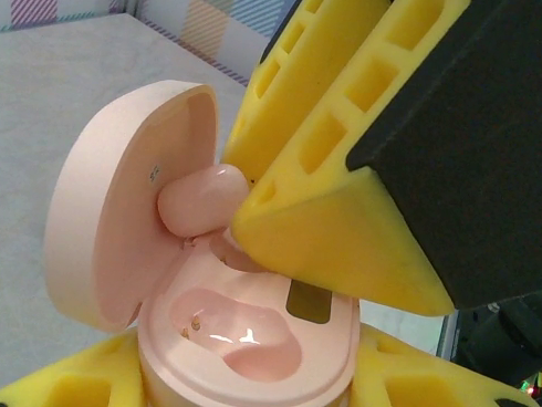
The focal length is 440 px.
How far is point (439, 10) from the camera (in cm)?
6.4
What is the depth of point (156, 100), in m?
0.07
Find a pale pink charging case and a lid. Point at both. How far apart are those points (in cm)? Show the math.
Pale pink charging case: pixel (235, 378), depth ≈ 6.4 cm
Lid: pixel (110, 248), depth ≈ 6.4 cm
Offset in the image plane ≈ 2.7 cm
Depth offset = 6.4 − 6.4 = 0.0 cm
Straight-line distance = √(offset in the image plane² + depth offset²) = √(2.7² + 0.0²) = 2.7 cm
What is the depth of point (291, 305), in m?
0.08
